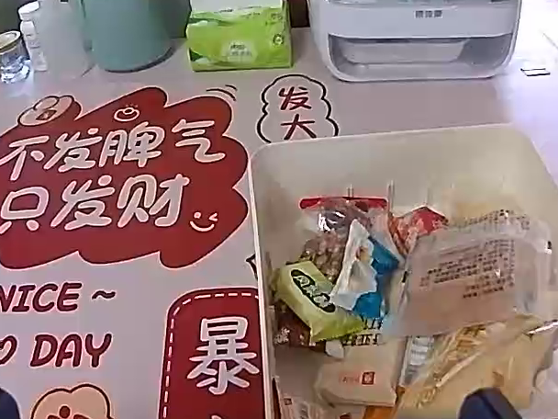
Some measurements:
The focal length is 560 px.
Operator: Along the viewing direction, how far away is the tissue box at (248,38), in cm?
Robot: 67.6cm from the camera.
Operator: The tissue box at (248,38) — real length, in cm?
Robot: Somewhere around 13.0cm.
